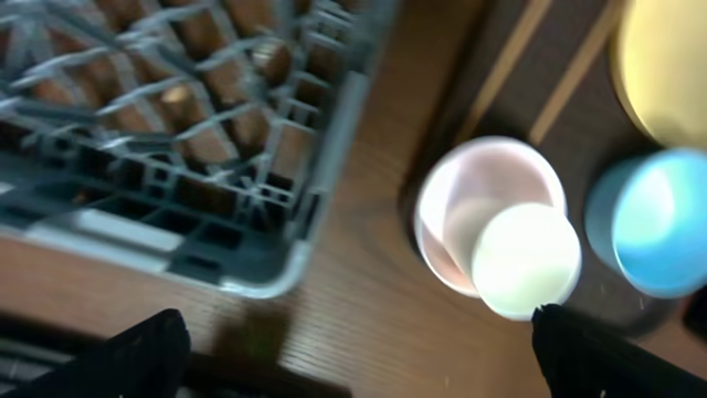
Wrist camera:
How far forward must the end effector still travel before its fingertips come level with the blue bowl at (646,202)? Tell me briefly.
About 23.0 cm.
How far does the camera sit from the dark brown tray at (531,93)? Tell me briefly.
Maybe 30.4 cm.
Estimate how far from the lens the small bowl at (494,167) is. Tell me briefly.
Approximately 28.7 cm.
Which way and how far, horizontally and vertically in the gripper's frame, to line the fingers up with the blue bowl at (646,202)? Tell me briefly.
Shift 27.4 cm right and 7.8 cm down.
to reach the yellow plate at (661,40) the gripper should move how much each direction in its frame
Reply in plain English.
26.7 cm right, 6.0 cm up and 27.0 cm forward from the fingertips.
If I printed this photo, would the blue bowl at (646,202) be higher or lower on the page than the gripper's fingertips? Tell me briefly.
The blue bowl at (646,202) is higher in the photo.
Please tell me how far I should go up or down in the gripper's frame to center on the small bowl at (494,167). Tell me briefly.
Move the gripper 3.1 cm down.
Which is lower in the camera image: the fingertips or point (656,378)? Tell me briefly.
In the camera image, point (656,378) appears lower than the fingertips.
